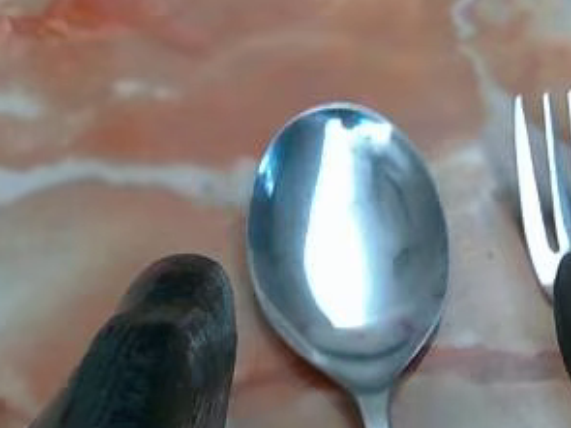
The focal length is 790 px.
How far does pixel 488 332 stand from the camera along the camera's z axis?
15.8cm

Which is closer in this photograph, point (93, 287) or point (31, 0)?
point (93, 287)

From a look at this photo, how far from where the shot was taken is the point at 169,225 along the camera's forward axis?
18.0 cm

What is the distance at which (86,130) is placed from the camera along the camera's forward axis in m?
0.201

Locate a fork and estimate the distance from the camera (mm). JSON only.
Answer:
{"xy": [568, 184], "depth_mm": 181}

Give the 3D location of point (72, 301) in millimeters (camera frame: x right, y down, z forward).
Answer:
(-45, 19, 168)

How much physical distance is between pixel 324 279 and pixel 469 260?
0.123 ft

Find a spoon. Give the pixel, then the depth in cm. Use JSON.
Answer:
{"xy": [351, 252], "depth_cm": 15.3}

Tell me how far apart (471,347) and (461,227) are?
31 mm

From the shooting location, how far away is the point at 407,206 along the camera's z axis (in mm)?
161

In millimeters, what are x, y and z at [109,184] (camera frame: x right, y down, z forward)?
(-42, -7, 189)

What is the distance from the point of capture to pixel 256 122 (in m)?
0.201

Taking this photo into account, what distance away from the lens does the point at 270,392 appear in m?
0.151

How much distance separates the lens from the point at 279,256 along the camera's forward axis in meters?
0.156

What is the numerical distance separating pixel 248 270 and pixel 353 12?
95 millimetres

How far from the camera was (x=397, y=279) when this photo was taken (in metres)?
0.152

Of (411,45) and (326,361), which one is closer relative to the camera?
(326,361)

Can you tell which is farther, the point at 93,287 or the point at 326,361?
the point at 93,287
